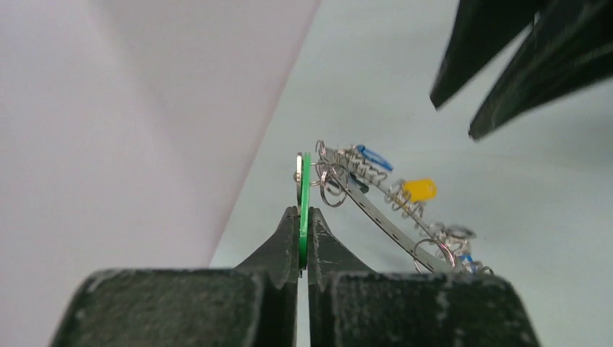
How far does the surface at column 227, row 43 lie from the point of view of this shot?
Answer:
Looks like 0.635 m.
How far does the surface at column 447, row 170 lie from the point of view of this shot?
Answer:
Looks like 0.424 m.
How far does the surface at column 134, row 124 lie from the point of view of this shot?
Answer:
Looks like 0.552 m.
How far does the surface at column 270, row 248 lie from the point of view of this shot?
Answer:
Looks like 0.093 m.
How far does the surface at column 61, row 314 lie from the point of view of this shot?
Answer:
Looks like 0.537 m.
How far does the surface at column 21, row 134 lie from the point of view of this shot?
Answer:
Looks like 0.456 m.
